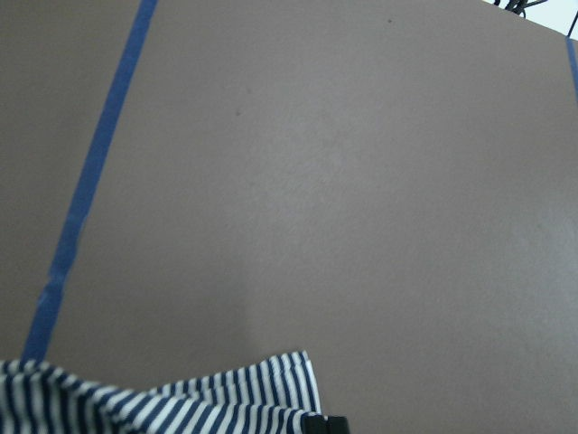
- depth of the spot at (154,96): 0.262 metres
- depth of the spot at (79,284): 0.210 metres
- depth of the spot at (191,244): 0.236 metres
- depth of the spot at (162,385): 0.205 metres
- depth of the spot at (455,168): 0.325 metres
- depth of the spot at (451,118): 0.344 metres
